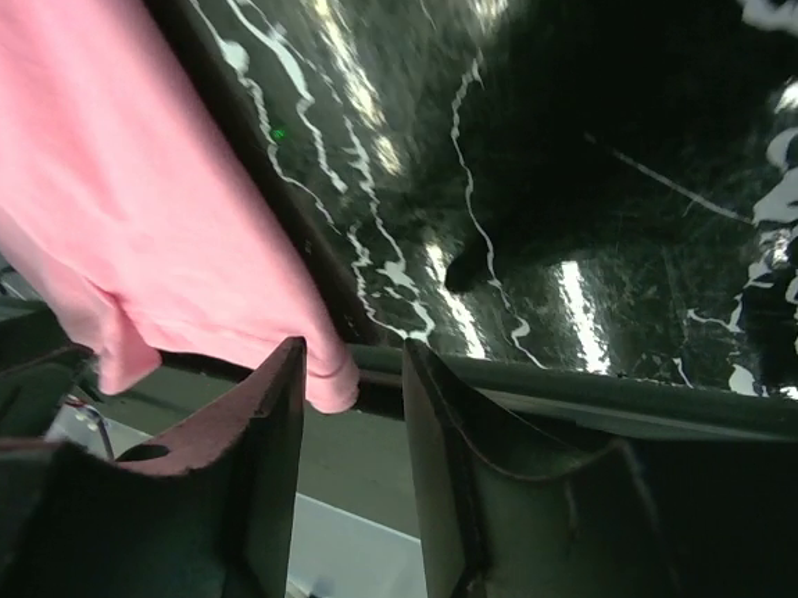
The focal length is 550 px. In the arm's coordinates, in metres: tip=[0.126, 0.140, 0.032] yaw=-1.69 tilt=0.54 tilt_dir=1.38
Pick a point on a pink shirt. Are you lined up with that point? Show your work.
Pink shirt: pixel (63, 128)
Going straight down, the gripper lands at: (390, 300)
Offset right in the picture: about -0.111 m
Offset up in the picture: about 0.031 m
Picture right, in the arm's axes = (cos(yaw), sin(yaw)) = (cos(-1.69), sin(-1.69)) = (-0.119, -0.993)
Picture up, in the arm's axes = (-sin(yaw), cos(yaw)) = (0.993, -0.119)
Move = offset right * picture right + offset up * picture up = -0.111 * (-0.119, -0.993) + 0.031 * (0.993, -0.119) = (0.044, 0.107) m
Goal = tip + move = (0.126, 0.140) + (0.044, 0.107) = (0.170, 0.247) m
Distance to move = sqrt(0.044^2 + 0.107^2) = 0.116 m
Lined up (within 0.02 m)? 0.116 >= 0.02, so no
